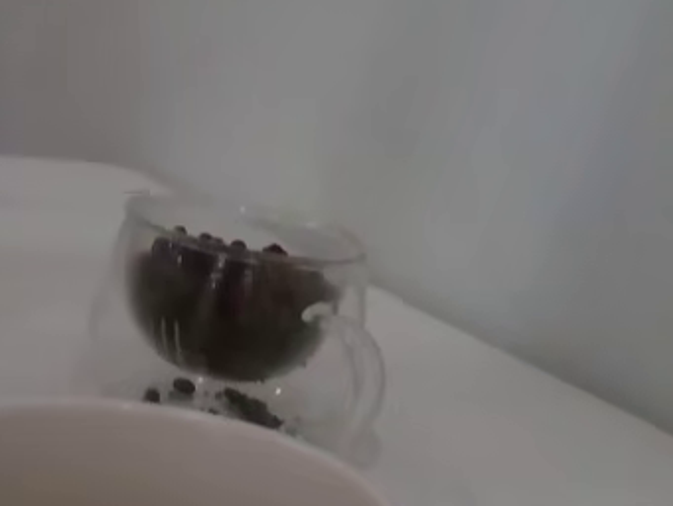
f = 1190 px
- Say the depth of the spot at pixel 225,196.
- I'd say 78 centimeters.
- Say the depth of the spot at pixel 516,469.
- I'd say 46 centimeters.
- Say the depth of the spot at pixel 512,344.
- I'd say 62 centimeters.
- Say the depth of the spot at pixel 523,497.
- I'd say 44 centimeters.
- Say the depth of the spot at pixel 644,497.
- I'd say 47 centimeters.
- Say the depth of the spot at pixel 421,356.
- I'd say 57 centimeters.
